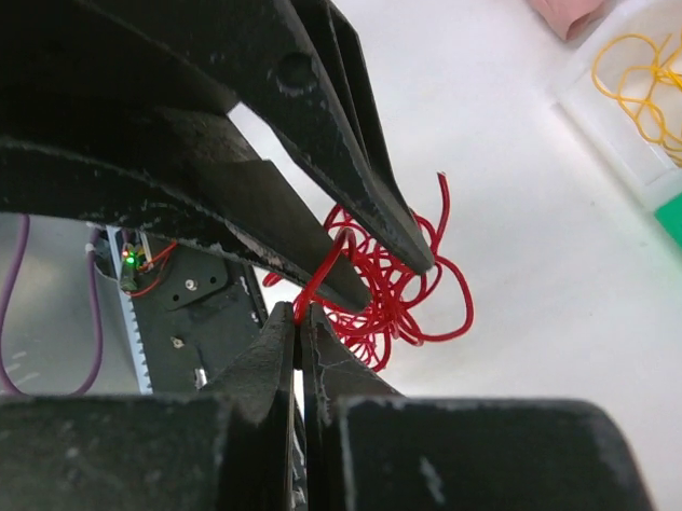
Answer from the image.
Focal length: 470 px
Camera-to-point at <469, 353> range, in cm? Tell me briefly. 35.5 cm from the camera.
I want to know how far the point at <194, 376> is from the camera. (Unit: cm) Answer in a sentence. It's roughly 39.5 cm from the lens.
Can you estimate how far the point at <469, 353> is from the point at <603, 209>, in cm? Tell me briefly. Best guess: 14.5 cm.
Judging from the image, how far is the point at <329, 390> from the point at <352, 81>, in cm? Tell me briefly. Best guess: 10.1 cm.
